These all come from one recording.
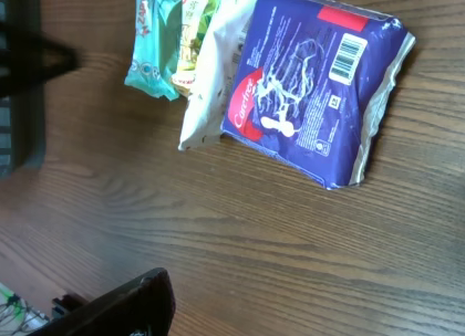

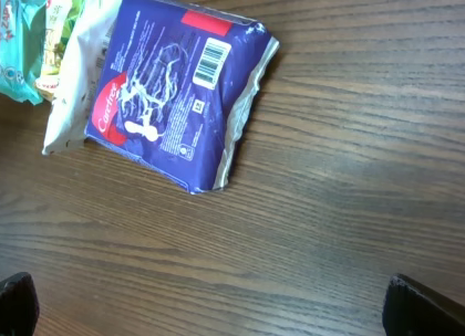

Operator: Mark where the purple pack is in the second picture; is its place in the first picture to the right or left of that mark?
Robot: right
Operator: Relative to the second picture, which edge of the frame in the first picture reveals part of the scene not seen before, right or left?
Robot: left
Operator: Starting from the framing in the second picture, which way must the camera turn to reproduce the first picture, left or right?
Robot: left
